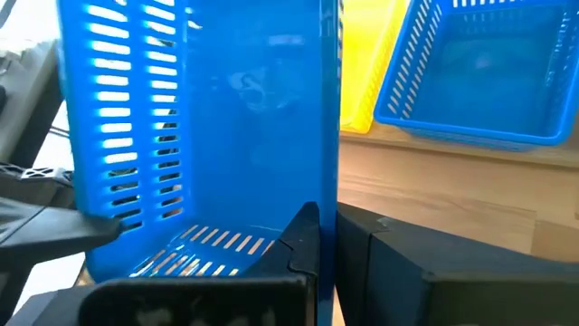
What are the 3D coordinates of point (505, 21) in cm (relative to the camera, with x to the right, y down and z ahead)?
(20.5, -14.0, 28.4)

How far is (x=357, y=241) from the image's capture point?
69mm

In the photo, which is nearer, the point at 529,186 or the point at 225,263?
the point at 225,263

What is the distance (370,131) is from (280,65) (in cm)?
19.8

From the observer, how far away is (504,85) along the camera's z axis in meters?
0.269

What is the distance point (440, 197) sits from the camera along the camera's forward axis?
27.7 centimetres

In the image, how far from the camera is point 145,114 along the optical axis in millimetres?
165

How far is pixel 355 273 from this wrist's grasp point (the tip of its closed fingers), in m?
0.044

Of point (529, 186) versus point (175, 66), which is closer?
point (175, 66)

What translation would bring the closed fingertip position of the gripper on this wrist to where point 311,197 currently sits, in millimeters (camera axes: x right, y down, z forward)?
(-2, 0, 54)

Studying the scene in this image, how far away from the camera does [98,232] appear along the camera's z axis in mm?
134

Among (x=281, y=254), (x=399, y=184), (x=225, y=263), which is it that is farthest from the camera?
(x=399, y=184)

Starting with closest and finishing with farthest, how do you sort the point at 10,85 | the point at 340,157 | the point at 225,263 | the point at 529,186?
1. the point at 225,263
2. the point at 529,186
3. the point at 340,157
4. the point at 10,85

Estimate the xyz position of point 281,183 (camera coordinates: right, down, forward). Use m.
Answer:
(-0.008, 0.011, 0.169)

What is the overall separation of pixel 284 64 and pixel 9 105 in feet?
2.780

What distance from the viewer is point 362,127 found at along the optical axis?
12.67 inches

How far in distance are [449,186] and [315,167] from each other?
6.97 inches

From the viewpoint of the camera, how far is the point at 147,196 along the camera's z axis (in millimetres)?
167

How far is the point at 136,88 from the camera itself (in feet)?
0.525

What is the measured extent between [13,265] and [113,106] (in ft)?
0.266

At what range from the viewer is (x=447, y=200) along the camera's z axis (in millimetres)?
273

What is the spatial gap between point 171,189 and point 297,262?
13.9 centimetres

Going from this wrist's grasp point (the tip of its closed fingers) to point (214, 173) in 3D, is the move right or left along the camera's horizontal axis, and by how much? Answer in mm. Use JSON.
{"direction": "left", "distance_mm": 61}

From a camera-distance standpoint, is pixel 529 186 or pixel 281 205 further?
pixel 529 186

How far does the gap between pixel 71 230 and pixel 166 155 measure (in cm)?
6.1

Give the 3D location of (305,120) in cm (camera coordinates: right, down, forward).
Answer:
(0.5, -2.4, 16.1)

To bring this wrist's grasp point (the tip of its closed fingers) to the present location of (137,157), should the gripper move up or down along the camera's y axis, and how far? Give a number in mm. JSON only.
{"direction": "up", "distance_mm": 23}
